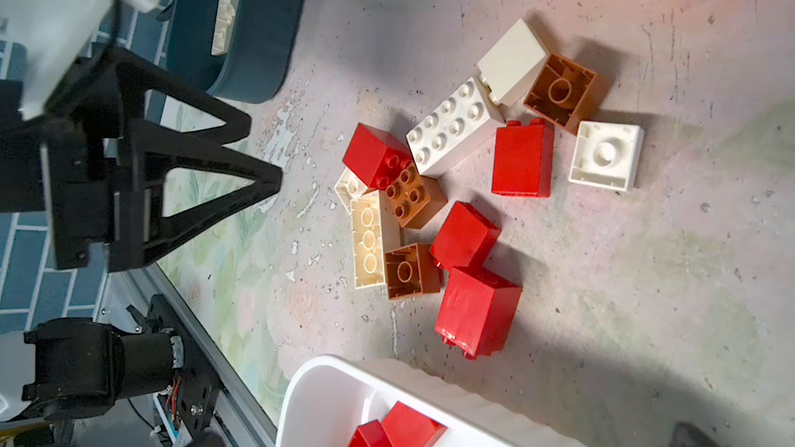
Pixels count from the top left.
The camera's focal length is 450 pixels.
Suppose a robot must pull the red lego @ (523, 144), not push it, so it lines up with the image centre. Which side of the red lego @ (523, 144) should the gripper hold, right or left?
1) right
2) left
2)
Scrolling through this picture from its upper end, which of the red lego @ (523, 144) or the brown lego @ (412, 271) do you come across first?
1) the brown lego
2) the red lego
2)
